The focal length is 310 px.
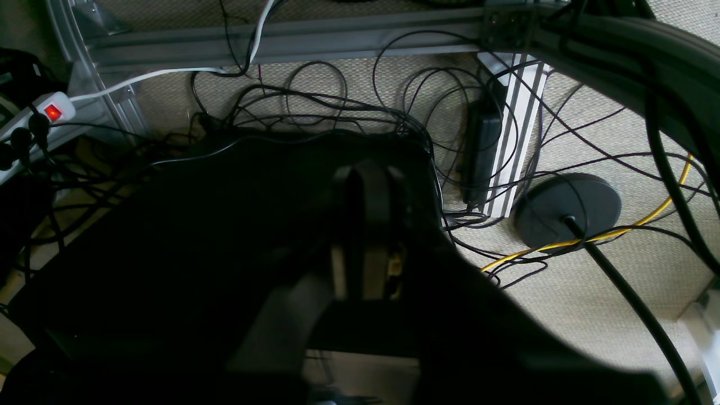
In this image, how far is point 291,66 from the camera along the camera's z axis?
0.621m

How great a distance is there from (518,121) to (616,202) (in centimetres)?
33.7

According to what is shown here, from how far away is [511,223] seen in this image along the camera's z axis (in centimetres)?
76.8

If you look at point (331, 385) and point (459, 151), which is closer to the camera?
point (331, 385)

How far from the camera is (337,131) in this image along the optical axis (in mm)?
679

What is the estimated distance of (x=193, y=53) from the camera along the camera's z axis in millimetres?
567

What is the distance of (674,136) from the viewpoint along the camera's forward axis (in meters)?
0.213

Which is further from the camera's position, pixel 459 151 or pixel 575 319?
pixel 575 319

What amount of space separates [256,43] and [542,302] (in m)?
0.977

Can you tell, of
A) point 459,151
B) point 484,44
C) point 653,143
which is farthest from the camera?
point 459,151

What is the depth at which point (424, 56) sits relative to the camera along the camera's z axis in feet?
1.916

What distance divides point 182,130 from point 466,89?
25.34 inches

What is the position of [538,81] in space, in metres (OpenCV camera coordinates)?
(0.301, -0.216, 0.529)

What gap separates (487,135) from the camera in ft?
1.928

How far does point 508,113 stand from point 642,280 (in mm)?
687

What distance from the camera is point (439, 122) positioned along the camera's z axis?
65.3cm

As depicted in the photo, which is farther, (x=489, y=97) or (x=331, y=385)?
(x=489, y=97)

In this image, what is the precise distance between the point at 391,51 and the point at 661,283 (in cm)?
96.5

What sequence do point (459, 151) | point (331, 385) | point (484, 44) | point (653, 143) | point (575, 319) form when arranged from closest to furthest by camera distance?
point (653, 143) → point (331, 385) → point (484, 44) → point (459, 151) → point (575, 319)

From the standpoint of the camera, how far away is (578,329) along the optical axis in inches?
36.96

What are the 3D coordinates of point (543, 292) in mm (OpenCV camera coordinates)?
(510, 250, 873)

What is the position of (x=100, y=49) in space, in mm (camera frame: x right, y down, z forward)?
(-510, -300, 580)

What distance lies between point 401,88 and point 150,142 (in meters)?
0.580
